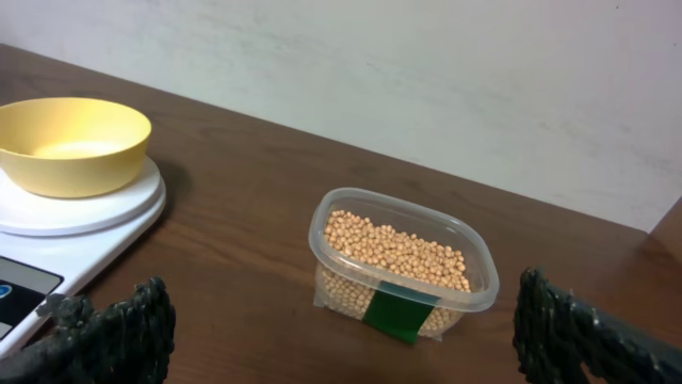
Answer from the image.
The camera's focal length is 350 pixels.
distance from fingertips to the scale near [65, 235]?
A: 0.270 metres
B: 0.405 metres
A

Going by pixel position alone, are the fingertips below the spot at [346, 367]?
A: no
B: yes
A

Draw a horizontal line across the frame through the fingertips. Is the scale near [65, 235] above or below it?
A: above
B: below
A

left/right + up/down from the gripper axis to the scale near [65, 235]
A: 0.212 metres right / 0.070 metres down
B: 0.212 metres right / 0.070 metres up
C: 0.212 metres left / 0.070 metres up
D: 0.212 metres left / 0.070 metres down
D

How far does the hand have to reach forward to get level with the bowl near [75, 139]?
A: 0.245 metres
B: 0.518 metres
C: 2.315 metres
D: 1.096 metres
A

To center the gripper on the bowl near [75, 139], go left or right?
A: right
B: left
B

